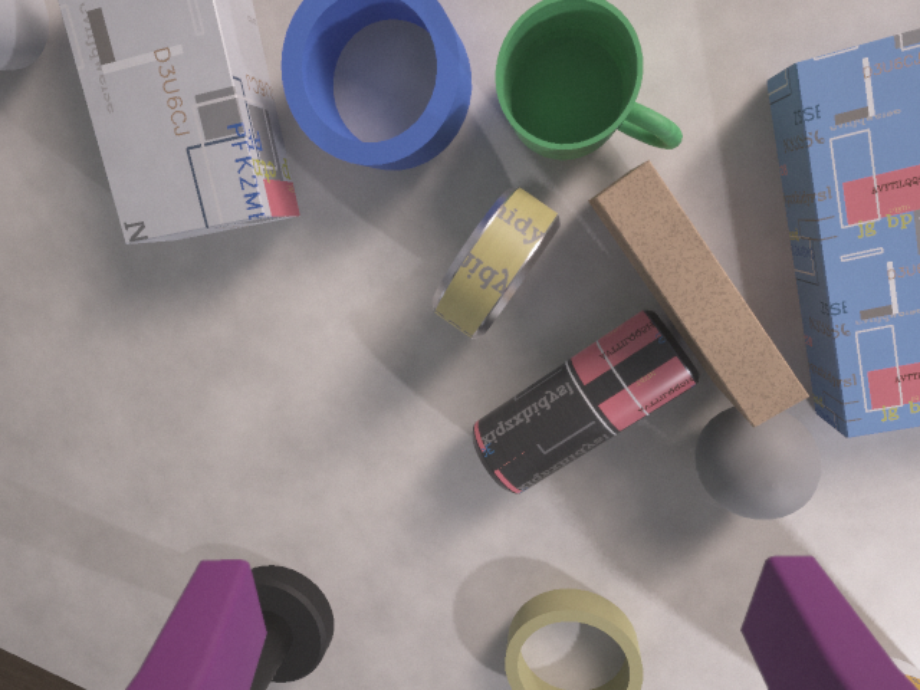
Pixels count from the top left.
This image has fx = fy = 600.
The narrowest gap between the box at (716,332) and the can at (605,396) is 0.5 centimetres.
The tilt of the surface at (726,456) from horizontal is 49 deg.
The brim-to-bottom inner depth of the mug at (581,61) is 6.3 centimetres.
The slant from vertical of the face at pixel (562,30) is 1 deg.
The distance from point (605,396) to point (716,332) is 7.1 centimetres.
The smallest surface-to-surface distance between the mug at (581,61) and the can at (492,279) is 2.2 centimetres.
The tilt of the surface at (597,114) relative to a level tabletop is 0 deg.
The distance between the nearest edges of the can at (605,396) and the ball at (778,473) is 2.4 centimetres.
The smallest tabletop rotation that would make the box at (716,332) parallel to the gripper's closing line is 54 deg.
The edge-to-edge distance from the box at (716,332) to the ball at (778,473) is 0.7 centimetres.
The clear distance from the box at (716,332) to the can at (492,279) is 1.9 centimetres.
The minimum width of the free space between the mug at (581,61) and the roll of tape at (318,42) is 2.2 centimetres.
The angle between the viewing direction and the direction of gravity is 15 deg.
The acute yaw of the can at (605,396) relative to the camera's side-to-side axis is 37 deg.
